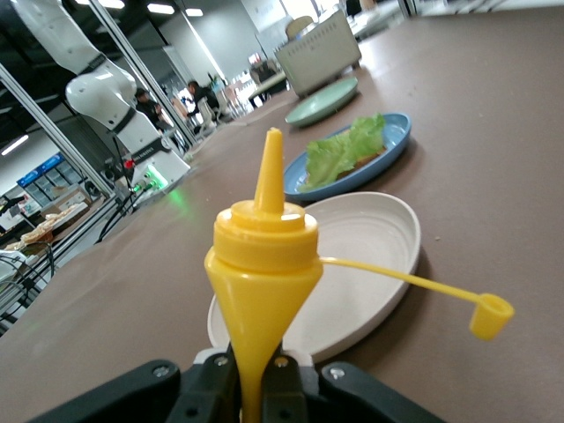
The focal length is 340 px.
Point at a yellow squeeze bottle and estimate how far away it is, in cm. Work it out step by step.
Position in the image: (263, 264)
Edges: (214, 288), (320, 262)
Size in pixels = sqrt((320 - 214)^2 + (288 - 262)^2) = 109 px
Physical size: about 3.8 cm
Depth = focal length * physical size / size in pixels = 340 * 3.8 / 109 = 11.9 cm
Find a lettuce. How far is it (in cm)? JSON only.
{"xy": [331, 156], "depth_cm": 43.5}
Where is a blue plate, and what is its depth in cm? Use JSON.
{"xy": [398, 122], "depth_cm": 46.7}
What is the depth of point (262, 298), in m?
0.11
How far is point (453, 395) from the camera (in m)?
0.17
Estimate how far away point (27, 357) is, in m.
0.53
